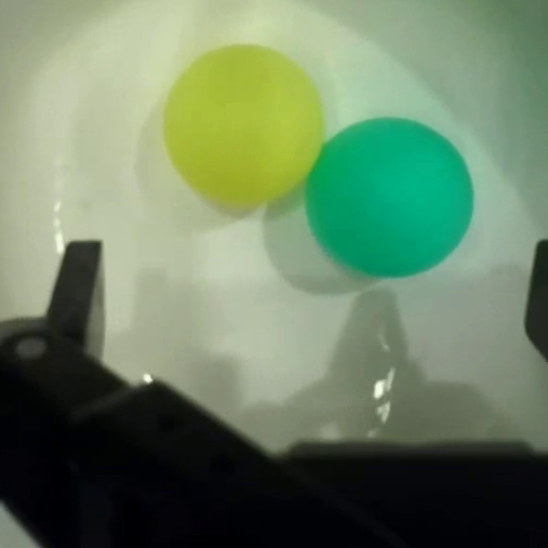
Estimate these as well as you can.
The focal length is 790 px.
The width of the green ball at (389, 198) is 1.6 inches.
The physical width of the yellow ball at (243, 124) comes out to 1.6 inches.
By my estimate, the yellow ball at (243, 124) is 7.6 inches from the camera.
